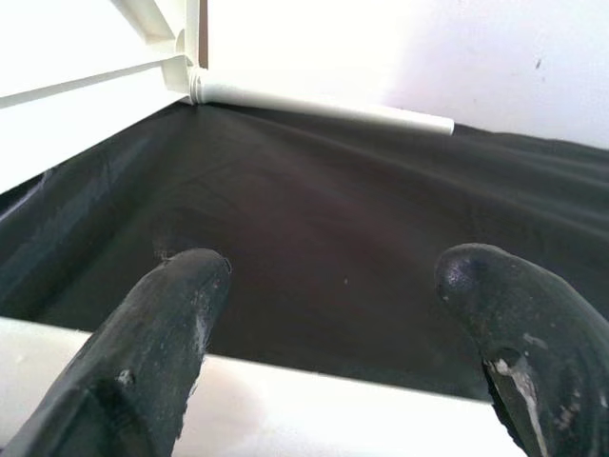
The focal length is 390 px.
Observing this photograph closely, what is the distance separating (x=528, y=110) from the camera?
66.4 cm

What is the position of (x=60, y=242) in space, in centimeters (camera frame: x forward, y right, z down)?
(22.3, -14.3, 1.2)

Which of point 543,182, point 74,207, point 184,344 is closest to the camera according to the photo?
point 184,344

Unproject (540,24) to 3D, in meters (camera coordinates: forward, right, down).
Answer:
(0.616, 0.379, -0.319)

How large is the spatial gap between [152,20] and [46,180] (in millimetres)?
228

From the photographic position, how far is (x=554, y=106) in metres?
0.657

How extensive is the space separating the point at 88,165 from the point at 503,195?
386mm

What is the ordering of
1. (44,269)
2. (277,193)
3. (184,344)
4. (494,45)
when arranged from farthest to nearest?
(494,45), (277,193), (44,269), (184,344)

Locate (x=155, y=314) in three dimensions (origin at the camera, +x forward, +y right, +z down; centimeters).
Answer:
(6.5, -2.6, 1.6)

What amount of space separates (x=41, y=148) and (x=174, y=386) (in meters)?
0.251

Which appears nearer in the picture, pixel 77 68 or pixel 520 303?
pixel 520 303

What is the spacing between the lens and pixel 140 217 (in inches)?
10.29

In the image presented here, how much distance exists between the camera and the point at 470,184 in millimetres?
407

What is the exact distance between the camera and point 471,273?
0.087 meters

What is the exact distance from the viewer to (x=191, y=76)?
20.88 inches

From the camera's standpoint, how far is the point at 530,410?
0.067 metres

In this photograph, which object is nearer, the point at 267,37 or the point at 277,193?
the point at 277,193

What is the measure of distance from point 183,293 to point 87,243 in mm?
187

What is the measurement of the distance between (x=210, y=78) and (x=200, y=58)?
10.1 cm

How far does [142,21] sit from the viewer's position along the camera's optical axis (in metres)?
0.391

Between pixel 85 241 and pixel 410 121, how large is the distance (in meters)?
0.478

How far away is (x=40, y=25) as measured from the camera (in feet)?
0.767

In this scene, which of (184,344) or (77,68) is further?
(77,68)
